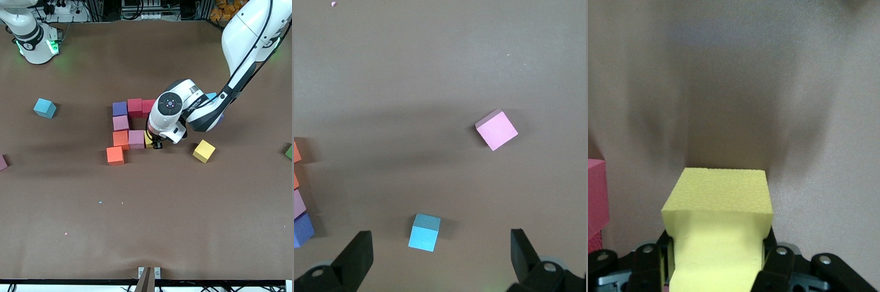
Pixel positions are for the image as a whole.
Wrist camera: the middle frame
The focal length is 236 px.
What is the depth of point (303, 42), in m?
0.500
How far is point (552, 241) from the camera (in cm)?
61.0
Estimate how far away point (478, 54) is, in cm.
49.9
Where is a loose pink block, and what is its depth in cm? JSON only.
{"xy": [496, 130], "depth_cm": 47.8}
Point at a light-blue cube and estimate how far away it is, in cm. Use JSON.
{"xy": [425, 232], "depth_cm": 54.7}
